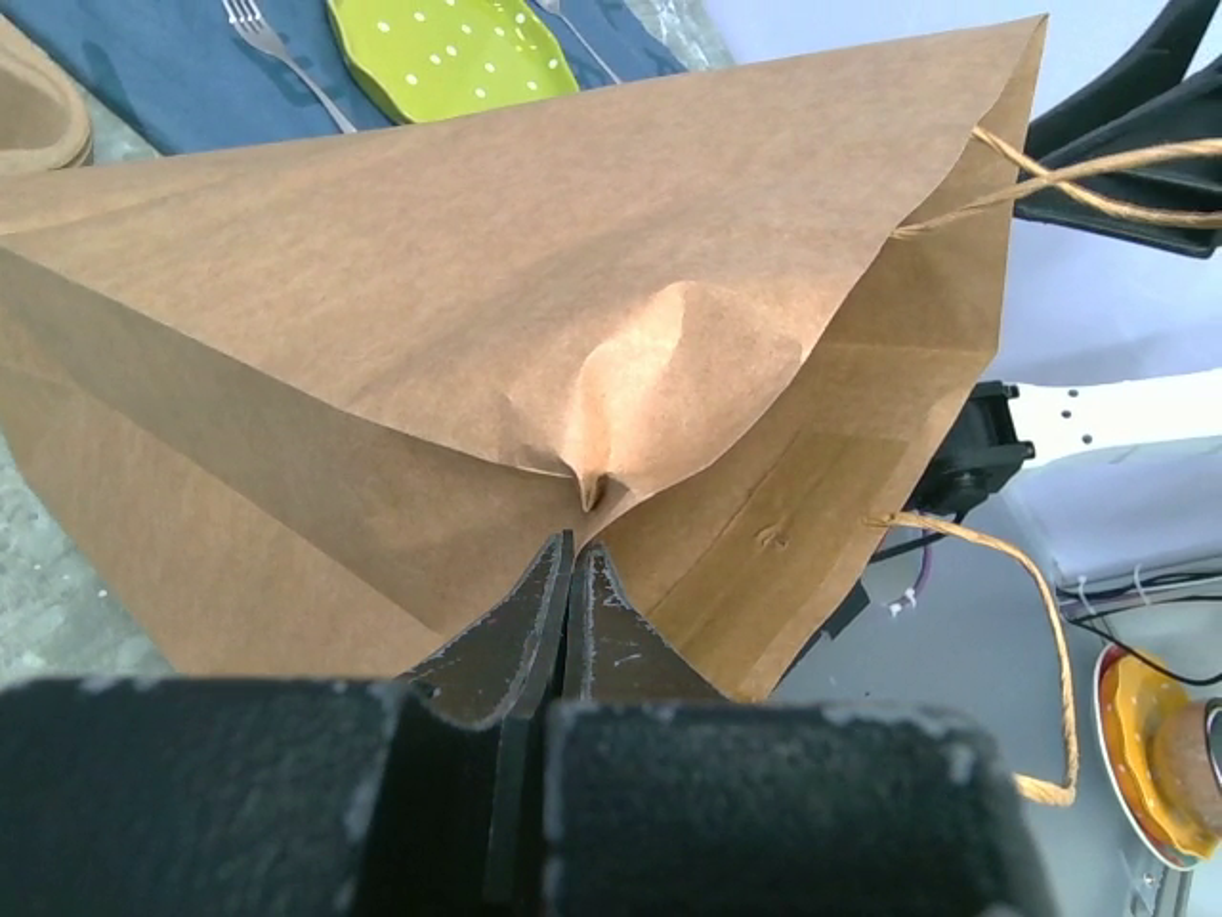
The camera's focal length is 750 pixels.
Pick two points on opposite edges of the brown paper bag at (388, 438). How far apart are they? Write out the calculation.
True size: about 38.5 cm
Edge pixels: (41, 493), (995, 342)
Size in pixels = sqrt((995 - 41)^2 + (493 - 342)^2) = 966 px
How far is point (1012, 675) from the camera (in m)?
0.703
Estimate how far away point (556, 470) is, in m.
0.138
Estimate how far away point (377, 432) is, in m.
0.160
